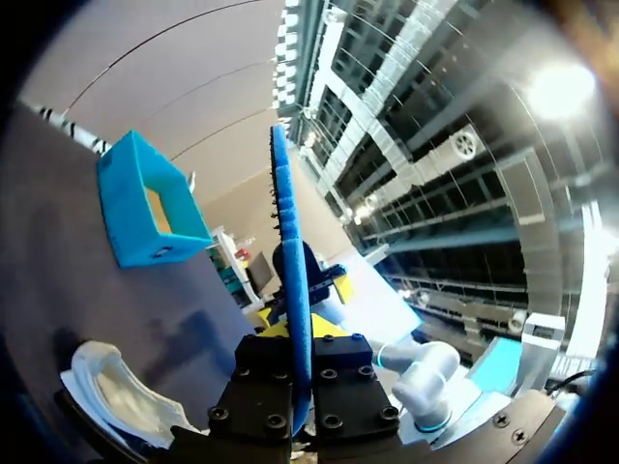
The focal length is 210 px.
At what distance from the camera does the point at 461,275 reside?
15.566ft

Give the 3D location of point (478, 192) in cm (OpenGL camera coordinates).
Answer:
(392.4, 101.5, -339.6)

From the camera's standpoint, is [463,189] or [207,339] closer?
[207,339]

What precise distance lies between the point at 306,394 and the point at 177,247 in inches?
20.41

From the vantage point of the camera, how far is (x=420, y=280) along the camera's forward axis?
20.269 feet

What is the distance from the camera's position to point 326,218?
8.318ft

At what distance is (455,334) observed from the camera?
5.034 meters

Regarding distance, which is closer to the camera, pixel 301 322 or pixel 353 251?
pixel 301 322

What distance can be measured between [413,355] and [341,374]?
0.507 metres

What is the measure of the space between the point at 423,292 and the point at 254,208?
6575 mm

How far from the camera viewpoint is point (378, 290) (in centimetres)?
186.5

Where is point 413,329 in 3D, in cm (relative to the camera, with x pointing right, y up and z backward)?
(96.5, -83.8, -154.5)

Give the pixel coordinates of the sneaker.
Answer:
[117,382]

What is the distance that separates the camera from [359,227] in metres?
7.863

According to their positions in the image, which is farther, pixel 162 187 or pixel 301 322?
pixel 162 187

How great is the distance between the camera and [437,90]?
2.784m

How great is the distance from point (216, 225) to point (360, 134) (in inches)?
175.98

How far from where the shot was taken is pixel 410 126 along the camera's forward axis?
4010 millimetres

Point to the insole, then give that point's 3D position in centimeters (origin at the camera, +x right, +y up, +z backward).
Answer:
(291, 280), at (-0.6, -1.6, -7.4)
